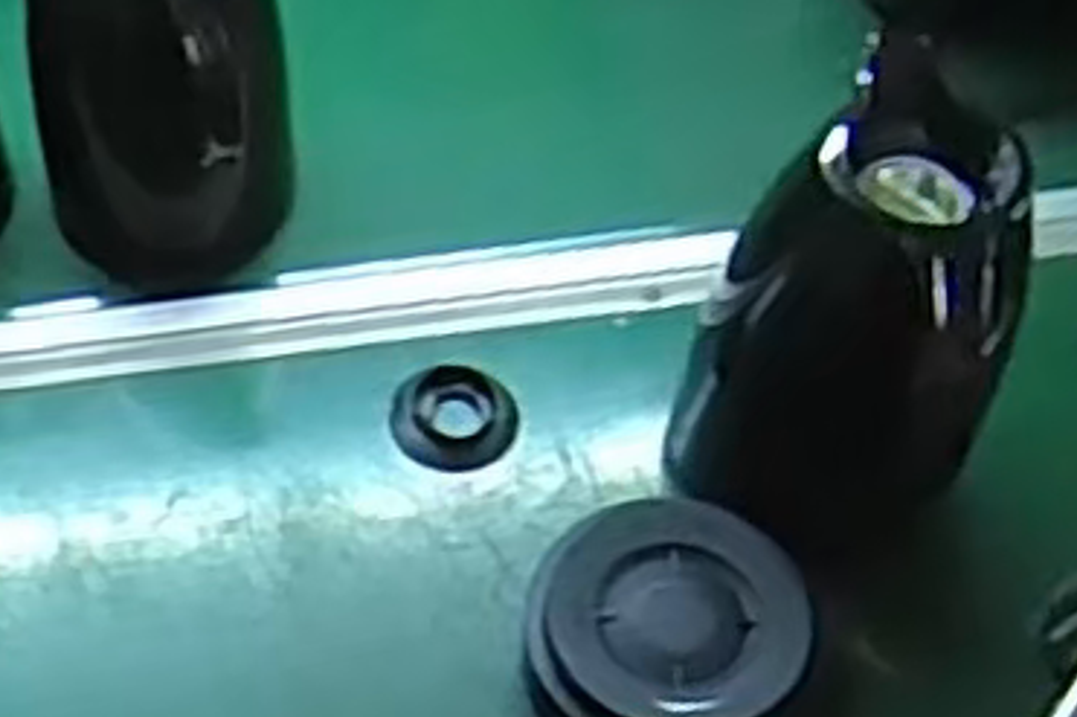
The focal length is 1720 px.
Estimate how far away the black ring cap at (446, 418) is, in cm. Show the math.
Endpoints: (389, 418), (520, 418)
Actual size ≈ 6.2 cm
Size in the image = 520 - 389 = 131 px
Distance = focal length × actual size / size in the image = 1720 × 6.2 / 131 = 81.4 cm
